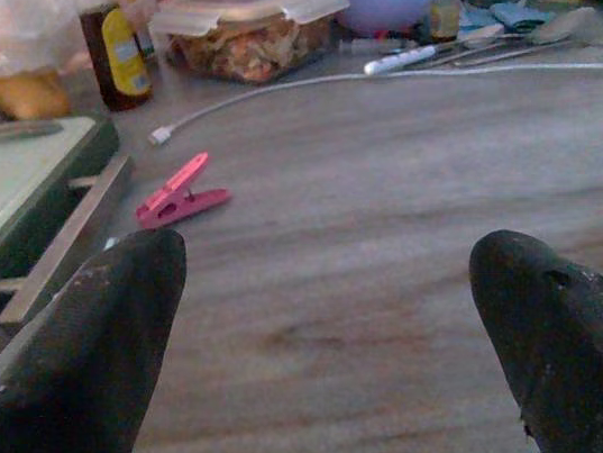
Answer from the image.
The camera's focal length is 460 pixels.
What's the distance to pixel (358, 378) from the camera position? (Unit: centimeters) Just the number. 15.1
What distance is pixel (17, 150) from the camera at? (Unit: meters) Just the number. 0.292
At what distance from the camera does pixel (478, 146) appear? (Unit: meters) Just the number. 0.266
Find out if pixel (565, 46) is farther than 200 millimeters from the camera yes
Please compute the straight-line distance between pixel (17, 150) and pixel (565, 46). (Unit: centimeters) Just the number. 43.0
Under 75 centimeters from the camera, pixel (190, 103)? yes
